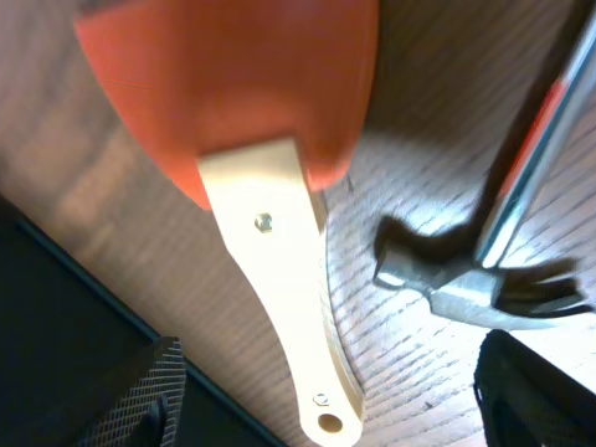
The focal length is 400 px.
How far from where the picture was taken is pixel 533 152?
0.114 metres

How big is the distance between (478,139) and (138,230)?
0.133 m

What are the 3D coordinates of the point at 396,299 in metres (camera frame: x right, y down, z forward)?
(0.037, 0.028, 0.149)

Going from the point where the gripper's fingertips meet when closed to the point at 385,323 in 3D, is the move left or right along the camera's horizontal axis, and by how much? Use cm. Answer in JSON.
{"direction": "right", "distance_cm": 3.2}

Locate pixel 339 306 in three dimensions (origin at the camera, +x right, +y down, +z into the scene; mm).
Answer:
(16, 32, 157)

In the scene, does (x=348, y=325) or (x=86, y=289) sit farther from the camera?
(x=86, y=289)

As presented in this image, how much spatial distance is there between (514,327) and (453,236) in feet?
0.126

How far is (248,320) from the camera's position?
0.171 metres

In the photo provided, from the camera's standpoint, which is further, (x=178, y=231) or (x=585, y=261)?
(x=178, y=231)

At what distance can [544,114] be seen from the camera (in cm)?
11.0

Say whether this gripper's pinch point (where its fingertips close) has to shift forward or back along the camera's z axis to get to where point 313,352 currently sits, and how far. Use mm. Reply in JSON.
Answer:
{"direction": "forward", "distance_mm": 54}

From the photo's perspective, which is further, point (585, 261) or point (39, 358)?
point (39, 358)

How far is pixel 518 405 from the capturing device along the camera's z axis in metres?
0.069

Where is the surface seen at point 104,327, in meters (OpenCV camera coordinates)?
(-0.083, 0.045, 0.175)

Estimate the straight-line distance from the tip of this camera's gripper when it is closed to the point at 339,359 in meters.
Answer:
0.065

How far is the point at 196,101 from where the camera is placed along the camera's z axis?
13.0 centimetres

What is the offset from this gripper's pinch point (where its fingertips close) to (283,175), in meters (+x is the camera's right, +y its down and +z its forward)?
(-0.007, -0.049, 0.029)

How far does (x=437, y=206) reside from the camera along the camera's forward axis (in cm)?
13.2

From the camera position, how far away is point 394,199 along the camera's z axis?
0.135 m

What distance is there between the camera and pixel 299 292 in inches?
5.47

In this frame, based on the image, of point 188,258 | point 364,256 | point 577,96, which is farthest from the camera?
point 188,258

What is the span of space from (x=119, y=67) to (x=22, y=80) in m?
0.049

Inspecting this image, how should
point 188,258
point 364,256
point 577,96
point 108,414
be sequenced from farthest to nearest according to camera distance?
point 188,258 → point 364,256 → point 577,96 → point 108,414

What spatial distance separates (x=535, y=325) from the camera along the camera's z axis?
13.5 cm

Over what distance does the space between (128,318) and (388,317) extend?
0.115 metres

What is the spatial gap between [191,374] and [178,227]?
8.2 centimetres

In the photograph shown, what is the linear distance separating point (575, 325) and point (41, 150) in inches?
8.35
